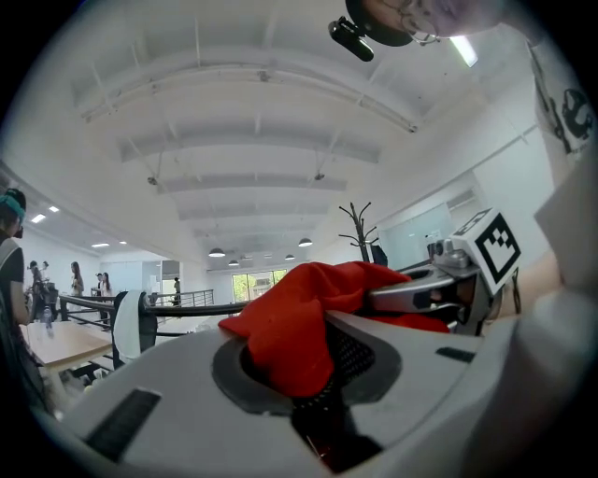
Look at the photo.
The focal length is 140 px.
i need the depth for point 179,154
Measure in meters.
2.14 m
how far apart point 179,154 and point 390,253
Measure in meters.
6.94 m
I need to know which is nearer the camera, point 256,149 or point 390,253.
Point 256,149
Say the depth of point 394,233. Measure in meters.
4.67 m
